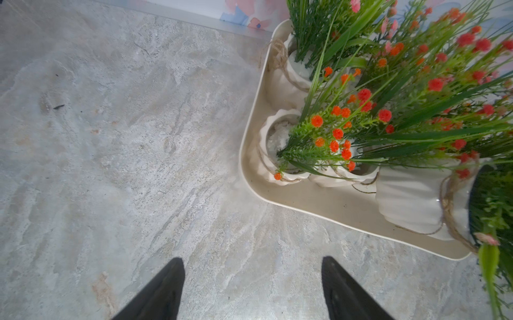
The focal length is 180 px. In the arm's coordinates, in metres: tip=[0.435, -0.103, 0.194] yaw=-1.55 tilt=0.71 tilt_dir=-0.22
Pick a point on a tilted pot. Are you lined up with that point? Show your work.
Tilted pot: at (410, 200)
Where the gripper would land if lowered straight down: (229, 225)
Offset right in the image ≈ 0.190 m
Offset up in the image ≈ 0.033 m
Image right, in the arm's axes = (cos(yaw), sin(yaw)) = (cos(-1.55), sin(-1.55)) = (0.021, -1.000)
Image up, in the arm's axes = (-sin(yaw), cos(yaw)) = (1.000, 0.021)
Move = offset right · image right + offset up · image up = 0.190 · (0.021, -1.000) + 0.033 · (1.000, 0.021) = (0.037, -0.189) m
New position = tip + move = (0.435, -0.103) + (0.037, -0.189) = (0.472, -0.292) m
Length of the move = √(0.037² + (-0.189)²) = 0.193 m
Lined up (within 0.02 m)? 0.193 ≥ 0.02, so no
